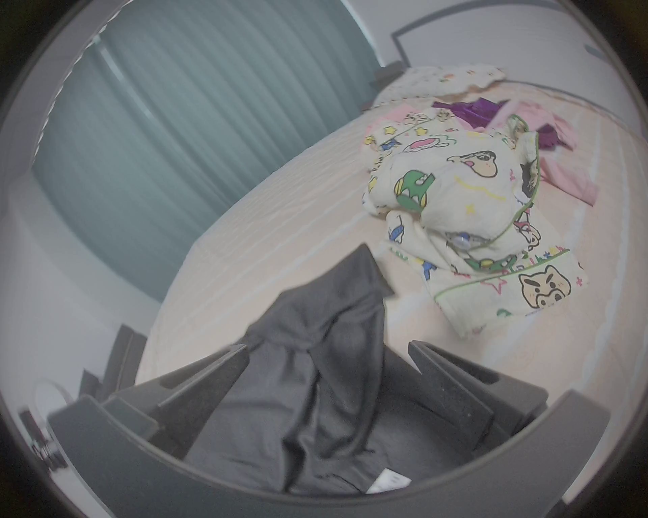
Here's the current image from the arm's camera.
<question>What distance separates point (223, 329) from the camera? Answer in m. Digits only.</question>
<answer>0.265</answer>
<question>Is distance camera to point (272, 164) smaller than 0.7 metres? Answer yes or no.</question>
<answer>no</answer>
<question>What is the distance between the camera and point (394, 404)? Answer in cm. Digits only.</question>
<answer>9.2</answer>
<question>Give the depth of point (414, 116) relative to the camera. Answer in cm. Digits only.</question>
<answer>23.5</answer>
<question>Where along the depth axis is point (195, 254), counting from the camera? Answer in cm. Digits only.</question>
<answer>82.3</answer>
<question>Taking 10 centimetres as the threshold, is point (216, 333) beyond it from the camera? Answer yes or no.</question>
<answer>yes</answer>
